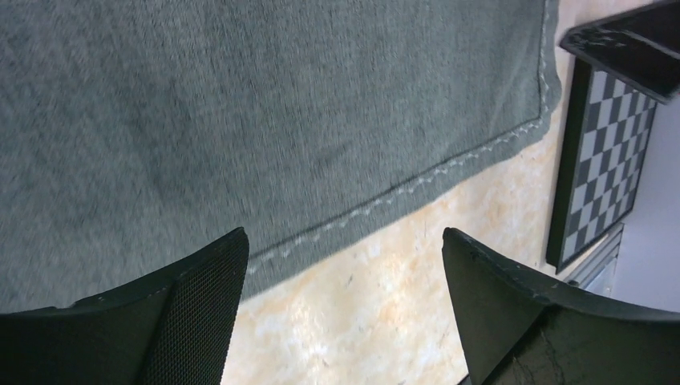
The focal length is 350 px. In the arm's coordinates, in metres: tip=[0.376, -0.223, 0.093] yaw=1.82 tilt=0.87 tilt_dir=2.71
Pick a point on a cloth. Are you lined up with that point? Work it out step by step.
Cloth: pixel (284, 118)
Spot straight below the gripper: (271, 201)
Gap right in the picture ≈ 0.009 m
Gap up in the picture ≈ 0.048 m
Picture right, in the arm's axes = (cos(yaw), sin(yaw)) = (cos(1.82), sin(1.82)) = (-0.247, 0.969)
Picture up, in the arm's axes = (-sin(yaw), cos(yaw)) = (-0.969, -0.247)
Move = gap right × picture right + gap up × picture up = 0.009 × (-0.247, 0.969) + 0.048 × (-0.969, -0.247) = (-0.049, -0.003) m
Goal = tip + move = (0.376, -0.223) + (-0.049, -0.003) = (0.327, -0.226) m
Length of the move = √((-0.049)² + (-0.003)²) = 0.049 m
Lined up (within 0.02 m)? 0.049 ≥ 0.02, so no
